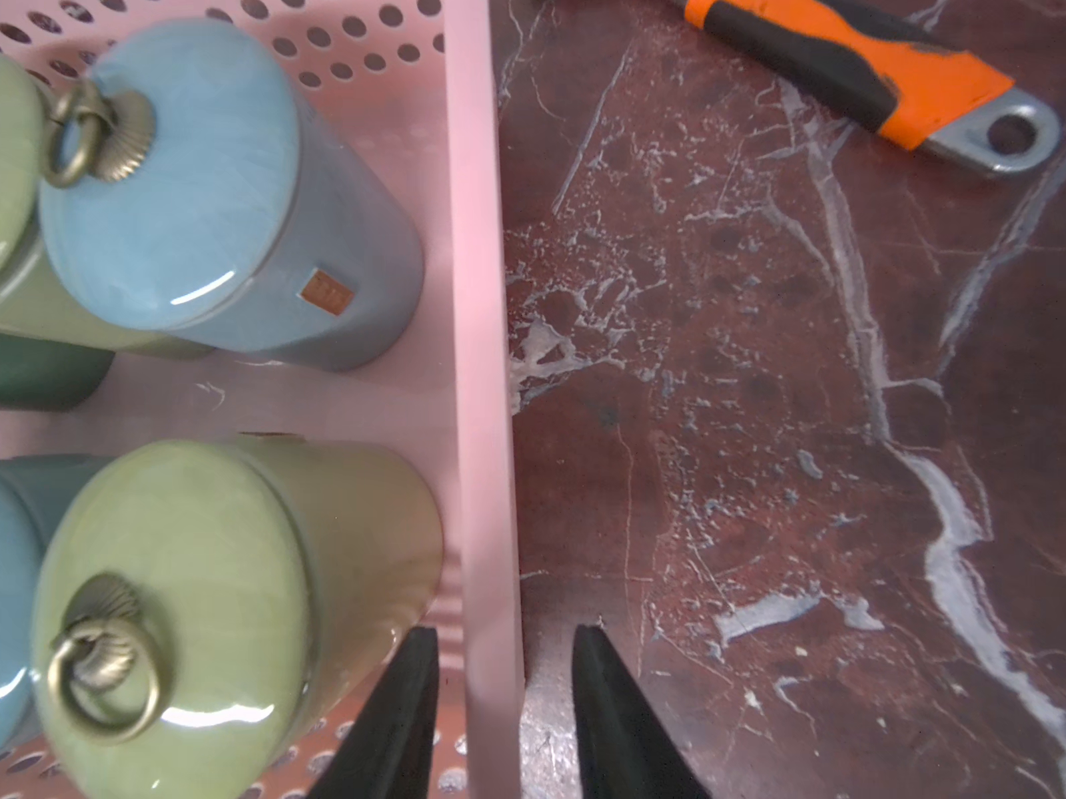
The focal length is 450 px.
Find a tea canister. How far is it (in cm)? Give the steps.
Pixel: (226, 231)
Opposite edges: (108, 320), (329, 128)
Size in pixels = √((329 − 108)² + (320 − 128)²) = 293 px
Real size ≈ 7.0 cm
Depth = focal length × real size ÷ size in pixels = 450 × 7.0 ÷ 293 = 10.8 cm
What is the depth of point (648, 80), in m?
0.18
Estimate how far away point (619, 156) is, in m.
0.18
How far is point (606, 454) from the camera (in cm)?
16.9
